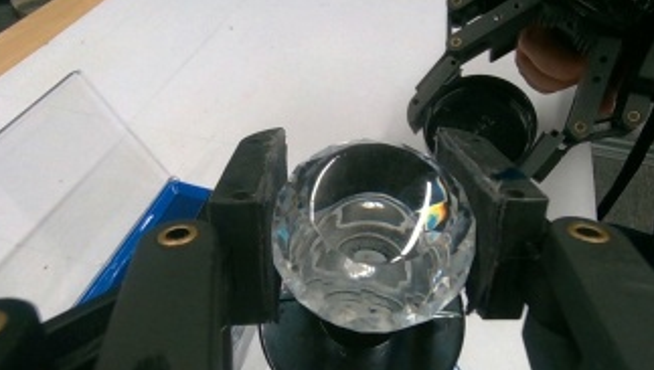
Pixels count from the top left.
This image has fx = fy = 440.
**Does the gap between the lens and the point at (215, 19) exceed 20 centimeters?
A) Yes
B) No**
A

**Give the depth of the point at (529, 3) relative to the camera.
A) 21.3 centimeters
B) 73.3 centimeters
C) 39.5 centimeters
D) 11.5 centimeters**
A

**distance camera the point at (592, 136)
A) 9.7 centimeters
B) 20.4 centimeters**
B

